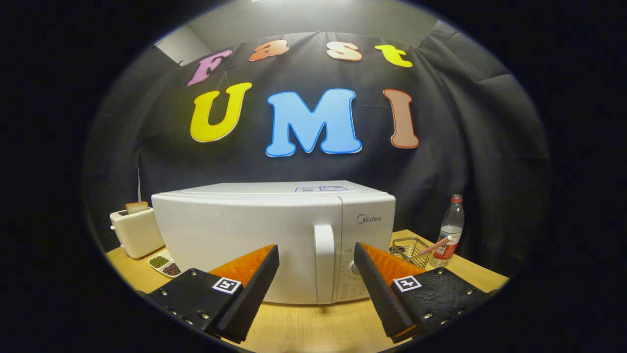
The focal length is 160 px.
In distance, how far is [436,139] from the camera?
51.8cm

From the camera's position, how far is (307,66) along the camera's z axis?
1.709ft

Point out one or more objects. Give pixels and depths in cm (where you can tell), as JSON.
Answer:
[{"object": "toaster", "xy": [137, 233]}, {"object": "white microwave", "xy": [274, 240], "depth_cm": 16.4}, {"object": "wooden counter", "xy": [313, 328]}]

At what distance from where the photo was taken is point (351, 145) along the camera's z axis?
0.541 m

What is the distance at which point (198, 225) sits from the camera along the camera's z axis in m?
0.159

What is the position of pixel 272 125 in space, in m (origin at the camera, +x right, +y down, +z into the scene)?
(-0.167, -0.245, 0.541)

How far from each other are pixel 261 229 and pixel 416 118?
2.305 ft

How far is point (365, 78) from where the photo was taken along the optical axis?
519 millimetres

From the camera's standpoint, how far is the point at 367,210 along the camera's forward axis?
0.166 meters

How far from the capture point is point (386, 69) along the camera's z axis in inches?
20.22

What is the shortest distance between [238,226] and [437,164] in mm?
699

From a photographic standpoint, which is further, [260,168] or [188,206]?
[260,168]

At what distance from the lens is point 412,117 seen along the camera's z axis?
0.528m

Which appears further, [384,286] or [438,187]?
[438,187]

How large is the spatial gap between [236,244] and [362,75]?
77.0 centimetres

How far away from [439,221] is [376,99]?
2.108ft

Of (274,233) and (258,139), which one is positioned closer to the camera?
(274,233)

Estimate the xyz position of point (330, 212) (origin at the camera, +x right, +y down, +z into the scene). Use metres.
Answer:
(0.013, 0.035, 0.164)
